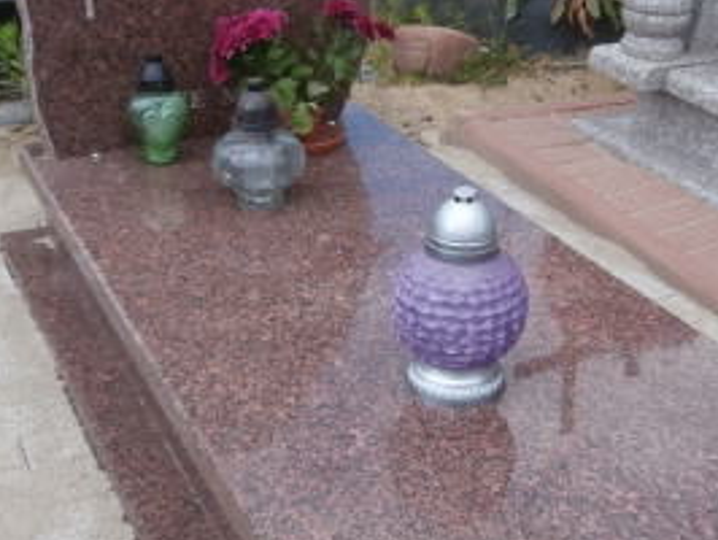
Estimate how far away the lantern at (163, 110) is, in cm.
237.8
